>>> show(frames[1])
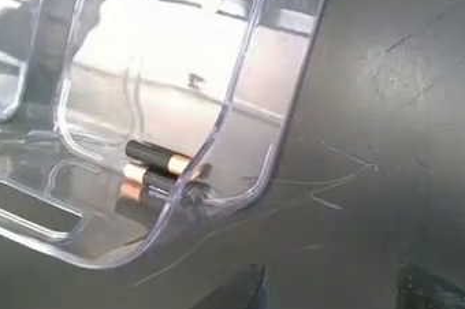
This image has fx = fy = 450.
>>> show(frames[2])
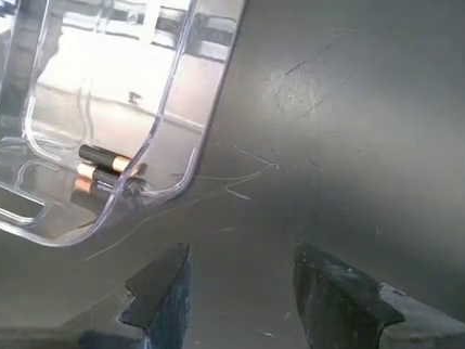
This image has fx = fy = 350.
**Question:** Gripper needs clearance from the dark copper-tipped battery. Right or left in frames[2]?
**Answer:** right

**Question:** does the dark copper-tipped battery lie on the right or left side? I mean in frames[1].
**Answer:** left

